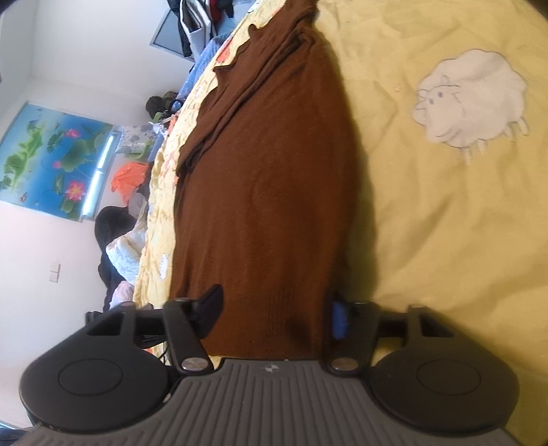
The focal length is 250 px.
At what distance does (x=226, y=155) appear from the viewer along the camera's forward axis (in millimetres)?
335

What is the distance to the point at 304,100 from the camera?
0.691 feet

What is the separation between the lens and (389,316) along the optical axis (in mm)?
85

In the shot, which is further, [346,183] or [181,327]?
[346,183]

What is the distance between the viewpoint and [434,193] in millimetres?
106

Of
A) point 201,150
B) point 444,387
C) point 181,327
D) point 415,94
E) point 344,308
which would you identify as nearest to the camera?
point 444,387

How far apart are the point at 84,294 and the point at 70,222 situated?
0.688 m

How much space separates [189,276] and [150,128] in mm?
2660

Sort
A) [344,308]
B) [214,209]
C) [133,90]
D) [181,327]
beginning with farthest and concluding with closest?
[133,90] > [214,209] > [344,308] > [181,327]

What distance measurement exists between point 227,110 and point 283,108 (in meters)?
0.172

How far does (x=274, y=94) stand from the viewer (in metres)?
0.261

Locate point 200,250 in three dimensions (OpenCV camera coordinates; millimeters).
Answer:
(-94, 27, 333)

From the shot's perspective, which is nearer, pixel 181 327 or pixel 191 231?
pixel 181 327

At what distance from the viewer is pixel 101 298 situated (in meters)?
1.862

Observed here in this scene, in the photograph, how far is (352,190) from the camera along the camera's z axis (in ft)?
0.489

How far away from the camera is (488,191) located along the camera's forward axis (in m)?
0.081

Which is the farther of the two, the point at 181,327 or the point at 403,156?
the point at 403,156

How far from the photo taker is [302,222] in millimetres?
178

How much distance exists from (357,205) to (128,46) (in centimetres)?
305.5

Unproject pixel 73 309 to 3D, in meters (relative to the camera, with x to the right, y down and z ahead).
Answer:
(-1.727, 0.693, 1.653)

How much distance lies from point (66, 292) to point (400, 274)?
8.087 ft

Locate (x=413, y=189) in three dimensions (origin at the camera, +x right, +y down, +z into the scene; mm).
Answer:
(75, -21, 117)

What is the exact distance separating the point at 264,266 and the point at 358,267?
8.3 cm
